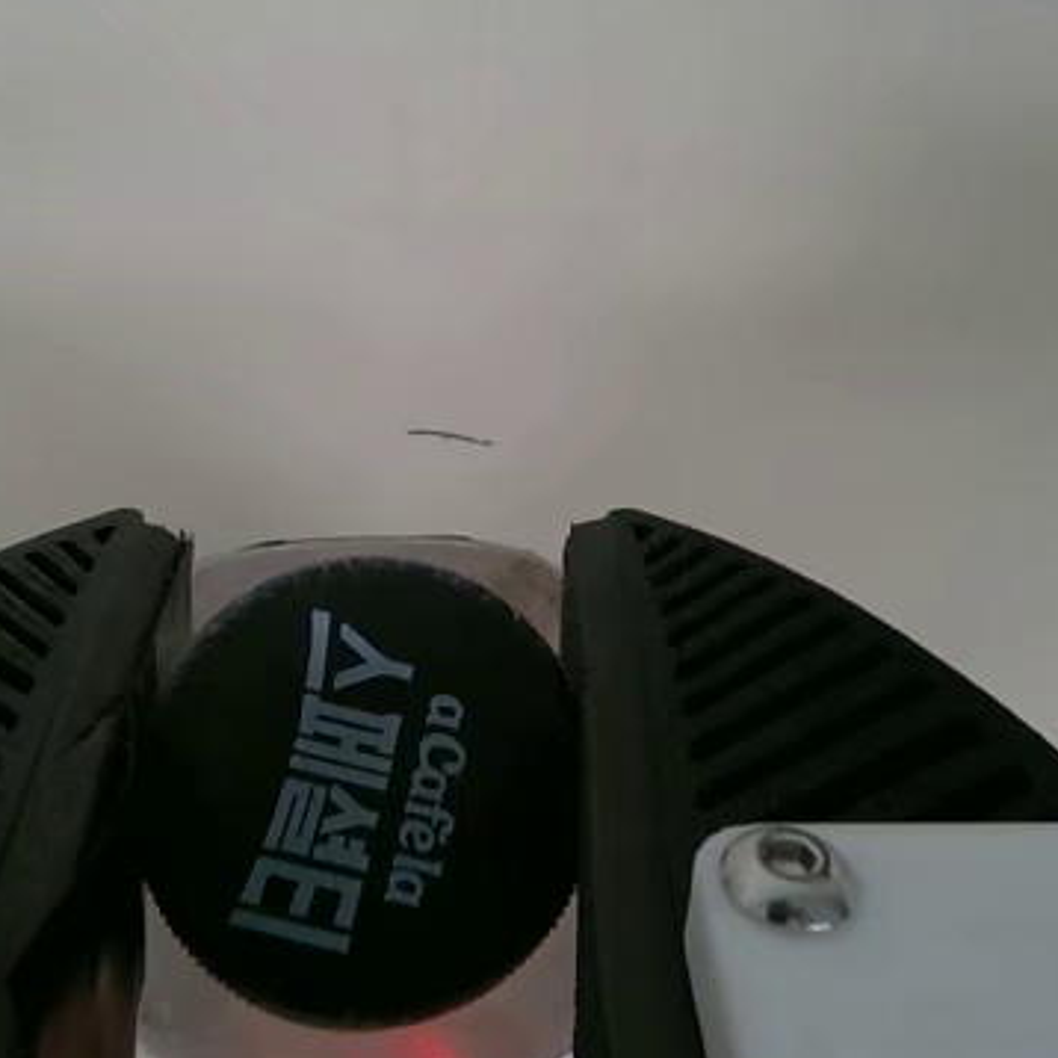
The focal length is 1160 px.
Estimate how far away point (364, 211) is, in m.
0.336
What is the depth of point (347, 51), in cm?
35.4
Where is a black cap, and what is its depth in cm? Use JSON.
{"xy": [367, 737], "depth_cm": 10.1}
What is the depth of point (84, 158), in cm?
33.2
